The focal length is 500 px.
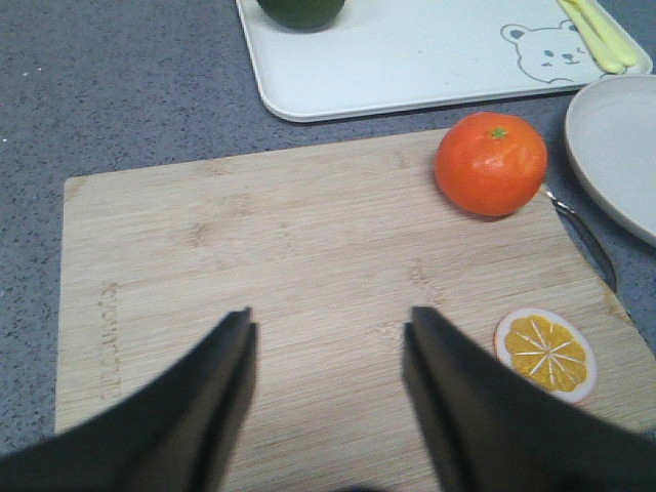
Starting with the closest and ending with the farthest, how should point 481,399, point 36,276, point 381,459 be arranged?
1. point 481,399
2. point 381,459
3. point 36,276

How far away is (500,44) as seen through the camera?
1.630 feet

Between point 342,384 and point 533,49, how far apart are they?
1.287 feet

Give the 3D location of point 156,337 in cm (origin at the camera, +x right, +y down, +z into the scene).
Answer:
(-9.4, 6.3, 27.6)

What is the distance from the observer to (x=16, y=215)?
332 mm

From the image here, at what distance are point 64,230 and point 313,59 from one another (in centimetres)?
25.6

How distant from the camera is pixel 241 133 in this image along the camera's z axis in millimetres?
395

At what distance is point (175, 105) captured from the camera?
407mm

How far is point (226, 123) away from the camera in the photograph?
40.0 cm

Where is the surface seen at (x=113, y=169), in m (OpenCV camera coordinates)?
(-0.154, -0.038, 0.362)

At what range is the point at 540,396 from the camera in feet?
0.29

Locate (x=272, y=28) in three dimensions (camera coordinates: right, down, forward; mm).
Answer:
(-53, -184, 476)

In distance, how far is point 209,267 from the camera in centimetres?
30.5

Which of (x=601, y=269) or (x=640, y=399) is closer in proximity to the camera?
(x=640, y=399)

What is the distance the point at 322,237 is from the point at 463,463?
0.24 m

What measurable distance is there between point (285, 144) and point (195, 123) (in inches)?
2.88

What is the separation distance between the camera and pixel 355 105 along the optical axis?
423 millimetres

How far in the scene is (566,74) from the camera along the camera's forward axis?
47.8 cm

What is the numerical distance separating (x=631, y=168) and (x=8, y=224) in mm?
463

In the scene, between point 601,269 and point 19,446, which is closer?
point 19,446

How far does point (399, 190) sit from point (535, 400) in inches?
10.90

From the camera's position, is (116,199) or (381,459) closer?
(381,459)

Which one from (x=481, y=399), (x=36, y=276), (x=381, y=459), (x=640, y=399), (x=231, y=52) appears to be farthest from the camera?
(x=231, y=52)
